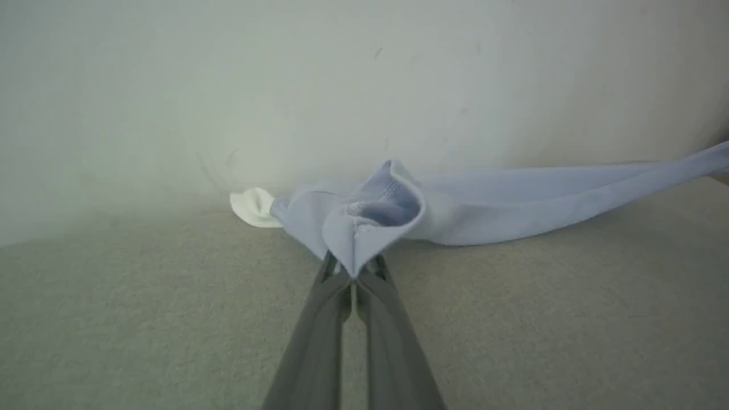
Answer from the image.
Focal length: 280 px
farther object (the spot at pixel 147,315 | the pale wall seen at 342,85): The pale wall seen at 342,85
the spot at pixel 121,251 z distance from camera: 0.253 m
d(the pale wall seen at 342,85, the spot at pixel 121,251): 0.301 m
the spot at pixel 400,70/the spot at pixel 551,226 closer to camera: The spot at pixel 551,226
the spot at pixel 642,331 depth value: 0.198 m
